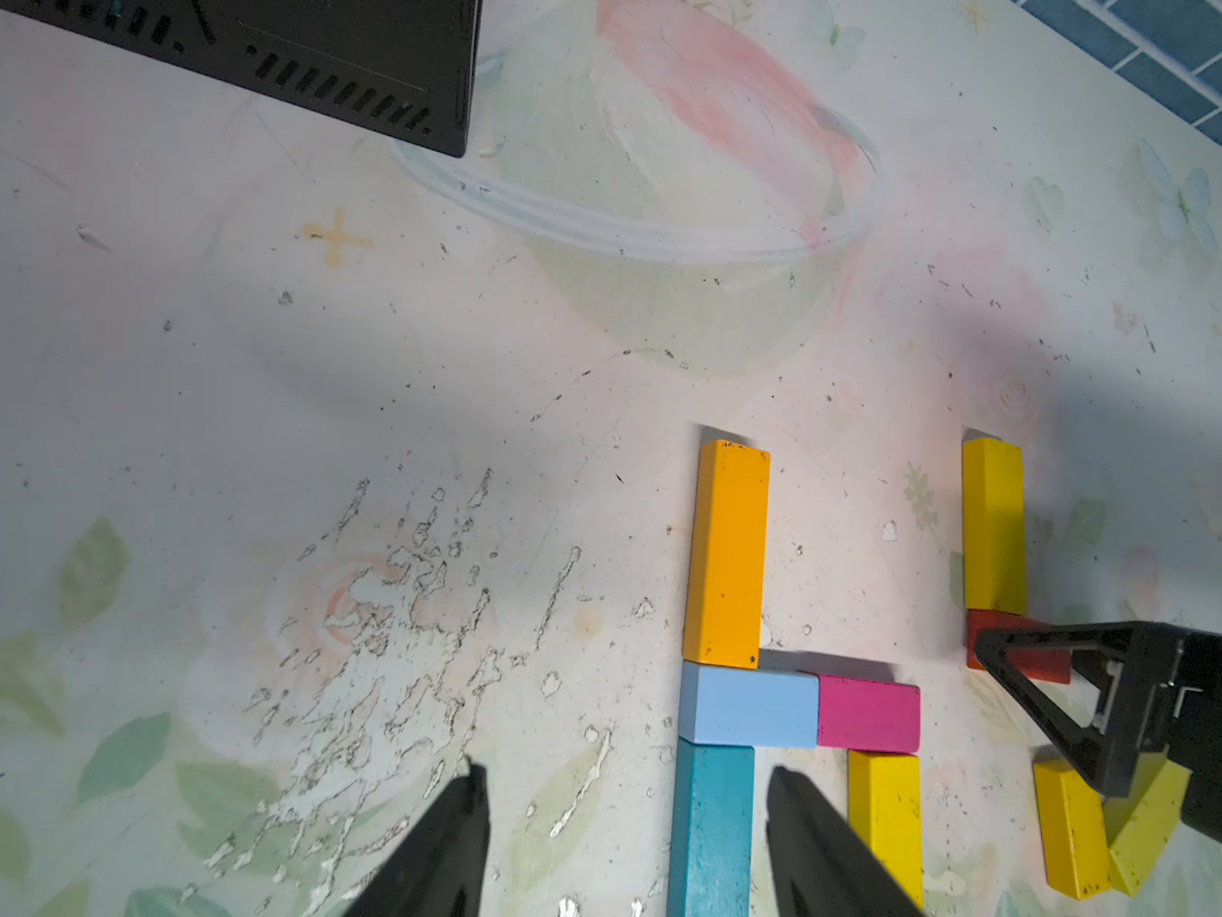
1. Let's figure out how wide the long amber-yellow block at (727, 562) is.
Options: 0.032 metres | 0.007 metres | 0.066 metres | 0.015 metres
0.032 metres
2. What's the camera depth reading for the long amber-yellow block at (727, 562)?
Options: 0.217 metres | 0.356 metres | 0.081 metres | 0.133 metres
0.217 metres
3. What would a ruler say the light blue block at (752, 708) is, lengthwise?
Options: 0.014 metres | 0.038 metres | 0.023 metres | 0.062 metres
0.062 metres
